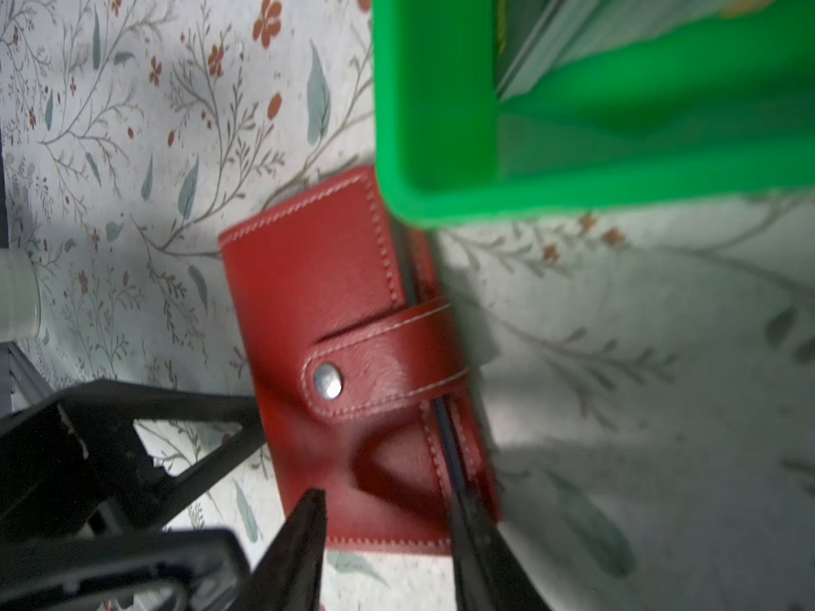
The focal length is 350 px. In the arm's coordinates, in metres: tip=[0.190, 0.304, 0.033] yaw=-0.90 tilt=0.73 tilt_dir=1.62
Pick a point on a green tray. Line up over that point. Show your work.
Green tray: at (762, 101)
Going straight down, the gripper lands at: (400, 496)
Error right in the picture ≈ 0.070 m
Error up in the picture ≈ 0.087 m
Picture right, in the arm's axes = (cos(yaw), sin(yaw)) = (cos(-0.90), sin(-0.90)) = (0.622, -0.783)
Picture up, in the arm's axes = (-sin(yaw), cos(yaw)) = (0.783, 0.622)
Move = error right * picture right + error up * picture up = 0.070 * (0.622, -0.783) + 0.087 * (0.783, 0.622) = (0.112, -0.001) m
Goal = tip + move = (0.190, 0.304) + (0.112, -0.001) = (0.302, 0.303) m
Length of the move = sqrt(0.112^2 + (-0.001)^2) = 0.112 m
Lined up before the move (within 0.02 m)? 0.112 >= 0.02, so no
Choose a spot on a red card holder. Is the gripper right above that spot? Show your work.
Red card holder: at (321, 285)
Going straight down, the gripper lands at: (400, 496)
Error right in the picture ≈ -0.023 m
Error up in the picture ≈ 0.056 m
Picture right, in the arm's axes = (cos(yaw), sin(yaw)) = (cos(-0.90), sin(-0.90)) = (0.622, -0.783)
Picture up, in the arm's axes = (-sin(yaw), cos(yaw)) = (0.783, 0.622)
Move = error right * picture right + error up * picture up = -0.023 * (0.622, -0.783) + 0.056 * (0.783, 0.622) = (0.030, 0.053) m
Goal = tip + move = (0.190, 0.304) + (0.030, 0.053) = (0.220, 0.357) m
Length of the move = sqrt(0.030^2 + 0.053^2) = 0.061 m
Lined up (within 0.02 m)? 0.061 >= 0.02, so no
